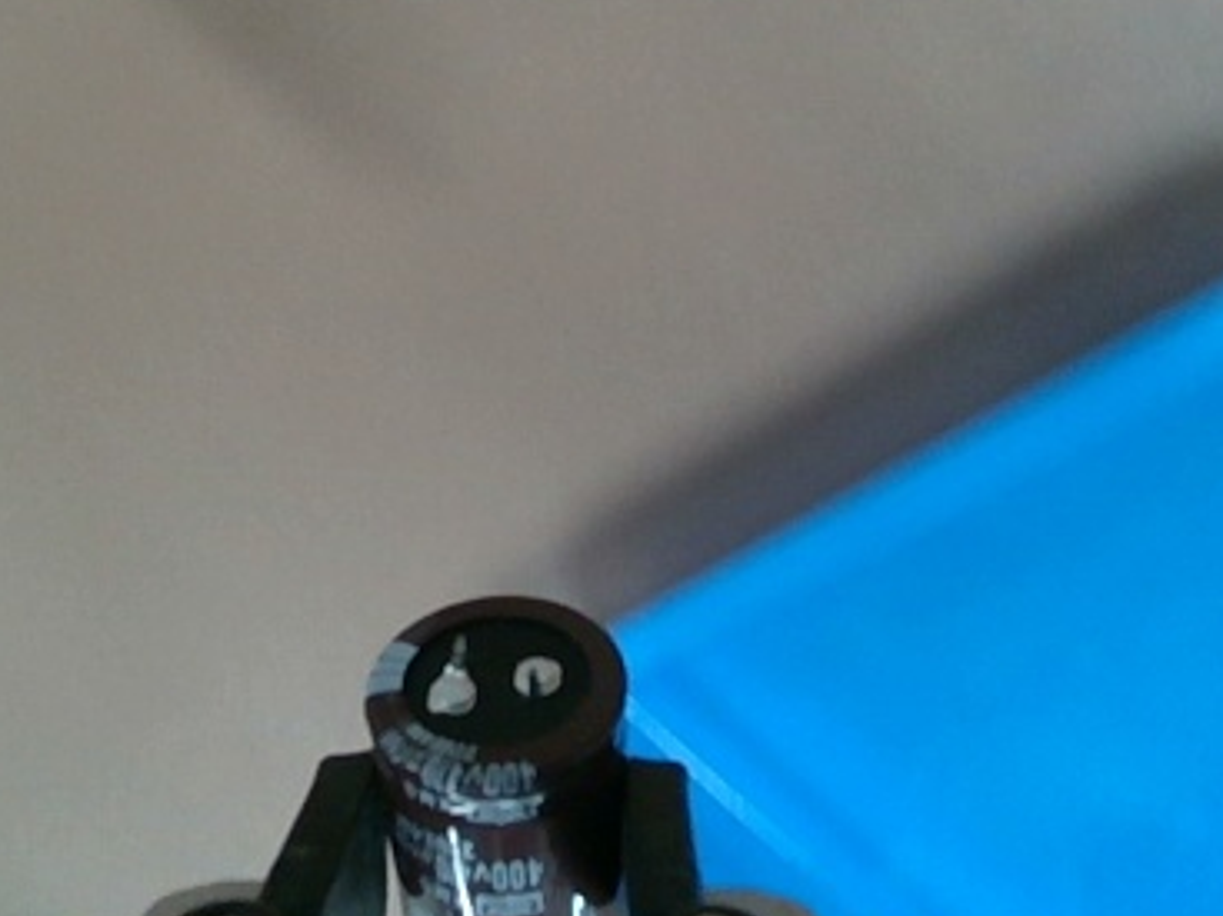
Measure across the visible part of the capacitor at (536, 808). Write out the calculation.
Real size ≈ 2.6 cm
Opposite edges: (392, 811), (622, 807)
Size in the image = sqrt((622 - 392)^2 + (811 - 807)^2) = 230 px
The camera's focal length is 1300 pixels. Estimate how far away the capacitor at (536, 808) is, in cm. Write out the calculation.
Distance = focal length * real size / size in the image = 1300 * 2.6 / 230 = 14.7 cm
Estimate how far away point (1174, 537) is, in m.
0.32
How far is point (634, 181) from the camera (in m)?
0.29
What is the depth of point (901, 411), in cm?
31.1
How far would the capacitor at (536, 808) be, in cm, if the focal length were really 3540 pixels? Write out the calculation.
Distance = focal length * real size / size in the image = 3540 * 2.6 / 230 = 40.0 cm
